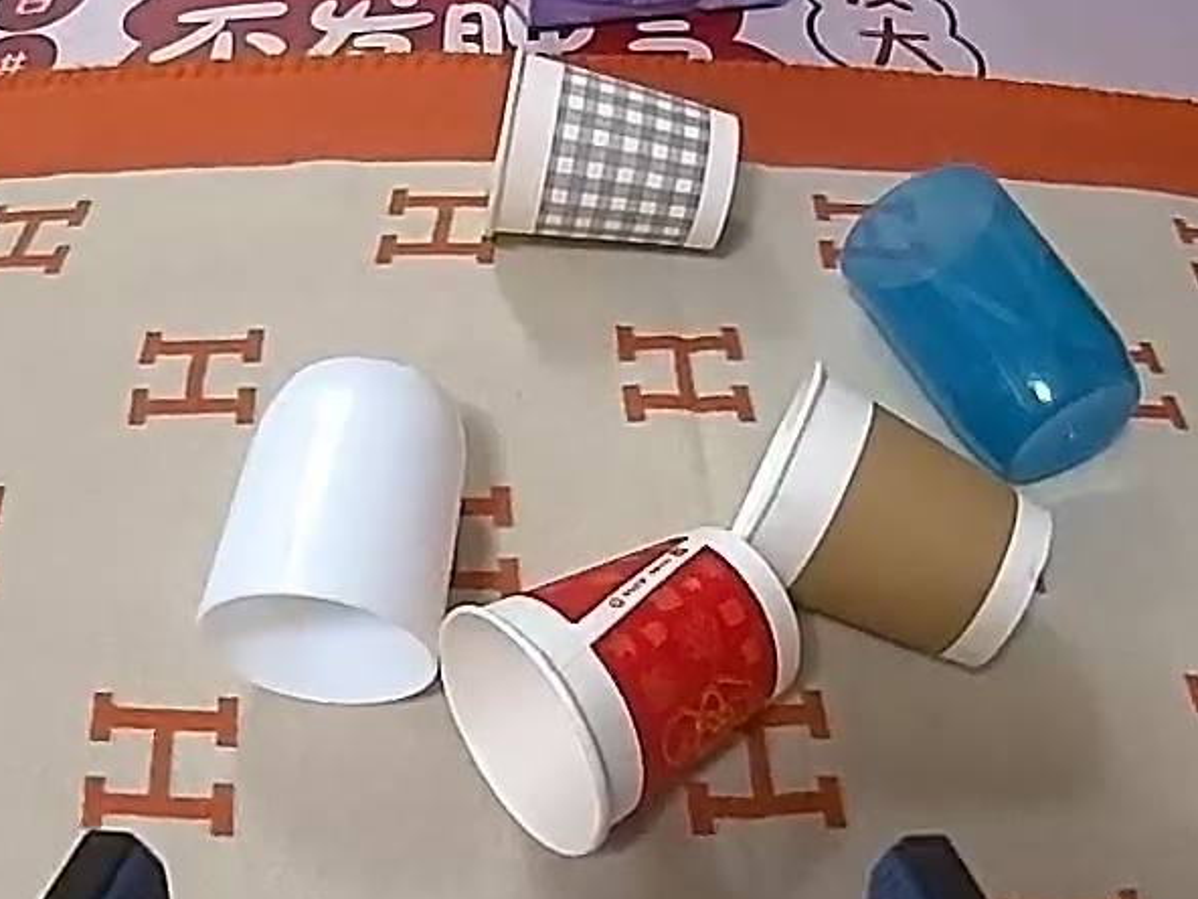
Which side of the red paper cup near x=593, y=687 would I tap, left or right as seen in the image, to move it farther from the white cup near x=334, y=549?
Left
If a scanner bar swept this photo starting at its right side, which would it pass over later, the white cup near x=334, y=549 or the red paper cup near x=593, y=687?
The white cup
